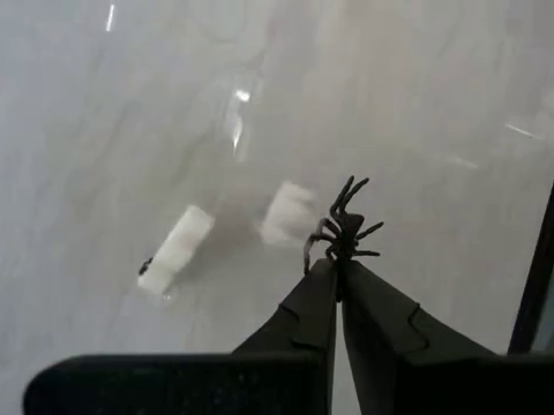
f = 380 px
Question: Checking: how far is the spot at x=21, y=201 from the spot at x=375, y=383 in millimeters?
Answer: 129

Question: Who's farther from the camera here, the spot at x=455, y=233 or the spot at x=45, y=360?
Answer: spot at x=455, y=233

Question: What margin of depth does the spot at x=466, y=292 have over the spot at x=21, y=201 in millimeters?
Answer: 47

Question: Is it more than 110 millimeters from the camera to the spot at x=375, y=383?
Answer: No

